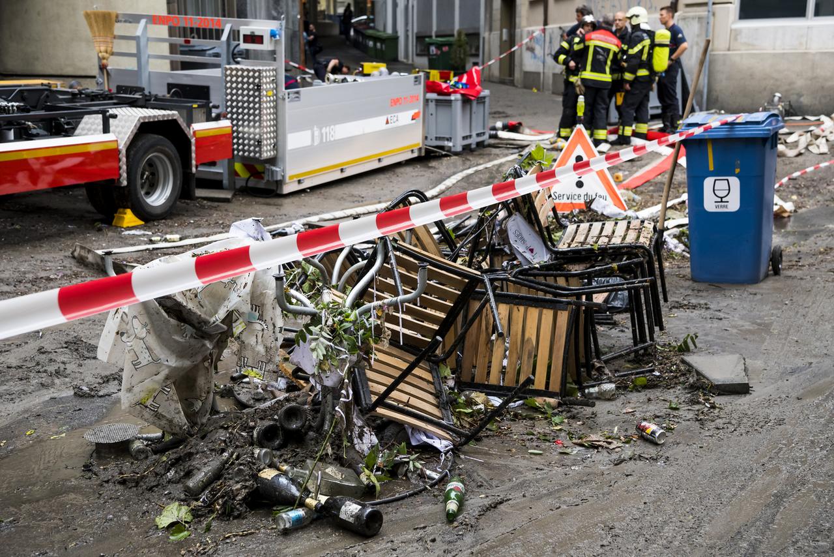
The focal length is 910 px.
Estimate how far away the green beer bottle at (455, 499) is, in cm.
386.7
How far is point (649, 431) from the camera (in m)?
4.605
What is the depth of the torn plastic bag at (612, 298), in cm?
640.6
